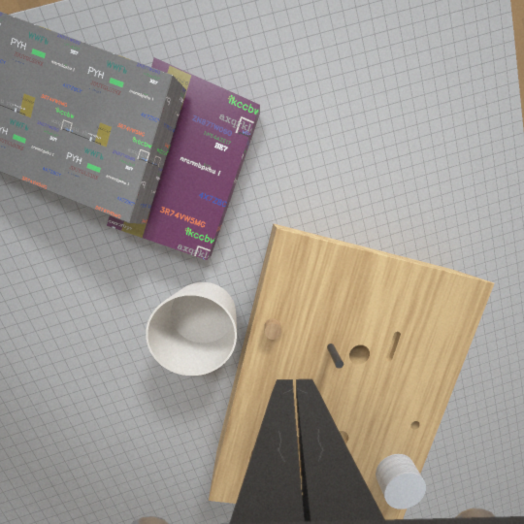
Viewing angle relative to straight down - 11 deg
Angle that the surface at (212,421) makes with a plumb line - 90 deg
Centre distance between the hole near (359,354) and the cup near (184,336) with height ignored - 12 cm
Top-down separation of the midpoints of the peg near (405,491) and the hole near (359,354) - 11 cm
